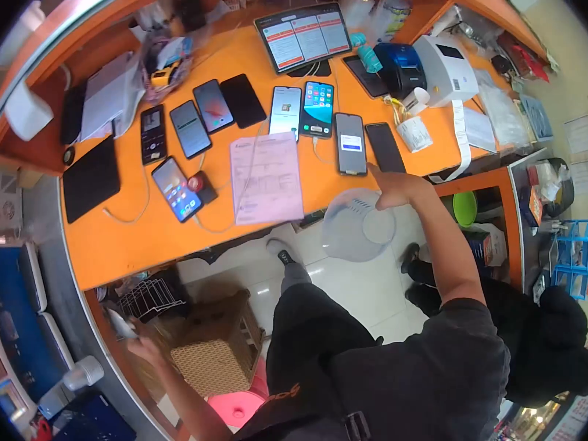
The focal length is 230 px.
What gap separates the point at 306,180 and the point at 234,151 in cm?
18.4

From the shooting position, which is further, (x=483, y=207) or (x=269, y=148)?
(x=483, y=207)

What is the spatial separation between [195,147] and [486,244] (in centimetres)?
148.1

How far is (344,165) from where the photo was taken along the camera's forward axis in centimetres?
52.8

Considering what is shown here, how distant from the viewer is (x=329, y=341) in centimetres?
49.1

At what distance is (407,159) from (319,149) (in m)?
0.26

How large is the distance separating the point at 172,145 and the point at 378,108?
569 mm

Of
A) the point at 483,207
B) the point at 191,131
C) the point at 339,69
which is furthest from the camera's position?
the point at 483,207

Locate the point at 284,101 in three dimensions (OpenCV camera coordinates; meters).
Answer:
(-0.024, -0.304, 0.523)

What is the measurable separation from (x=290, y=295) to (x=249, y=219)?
367 mm

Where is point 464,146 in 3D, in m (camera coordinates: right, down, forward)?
(0.585, -0.259, 0.583)

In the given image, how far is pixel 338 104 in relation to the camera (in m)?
0.55

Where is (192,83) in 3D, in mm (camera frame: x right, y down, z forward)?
(-288, -388, 505)

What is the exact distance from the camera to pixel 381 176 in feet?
1.39

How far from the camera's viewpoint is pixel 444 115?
60.8cm

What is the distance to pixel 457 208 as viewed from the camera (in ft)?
3.55

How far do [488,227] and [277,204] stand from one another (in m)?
1.28

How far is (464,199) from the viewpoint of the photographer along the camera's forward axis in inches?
42.94

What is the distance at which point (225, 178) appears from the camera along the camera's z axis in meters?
0.51

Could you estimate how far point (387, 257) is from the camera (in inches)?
56.41

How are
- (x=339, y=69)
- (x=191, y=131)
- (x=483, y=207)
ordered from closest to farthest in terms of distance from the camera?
(x=191, y=131) < (x=339, y=69) < (x=483, y=207)

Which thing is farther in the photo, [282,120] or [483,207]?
[483,207]
